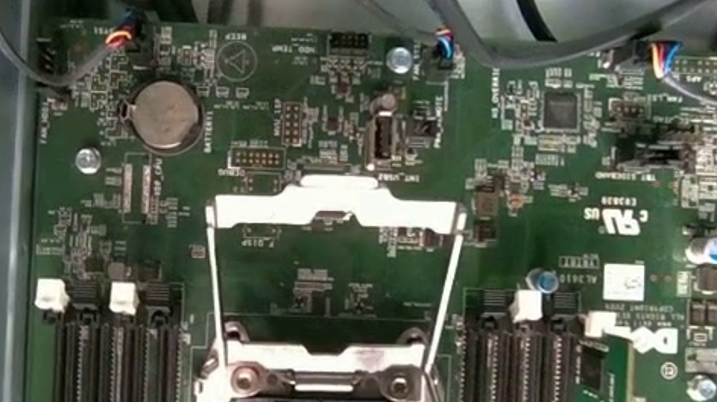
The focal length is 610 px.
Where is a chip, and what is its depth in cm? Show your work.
Pixel: (561, 105)
Edges: (560, 91), (560, 129)
Apparent size = 129 − 91 = 38 px
Actual size ≈ 1.2 cm
Distance from the camera = focal length × actual size ÷ apparent size = 610 × 1.2 ÷ 38 = 19.3 cm
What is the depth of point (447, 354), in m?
0.187
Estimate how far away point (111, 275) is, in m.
0.183
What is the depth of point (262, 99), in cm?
18.6
